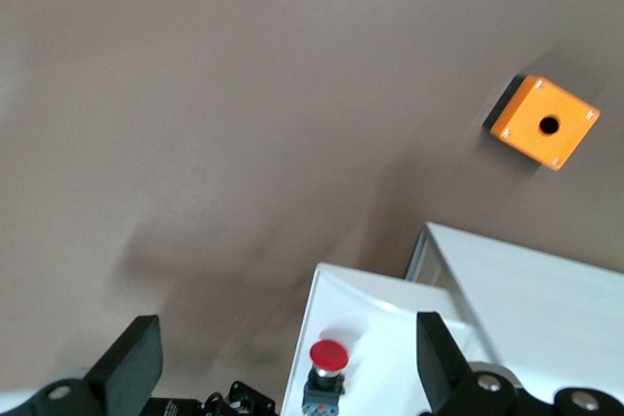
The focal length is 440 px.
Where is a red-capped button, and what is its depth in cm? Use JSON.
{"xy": [328, 354], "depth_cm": 40.4}
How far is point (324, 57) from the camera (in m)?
0.510
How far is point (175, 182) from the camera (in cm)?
56.3
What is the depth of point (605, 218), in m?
0.545
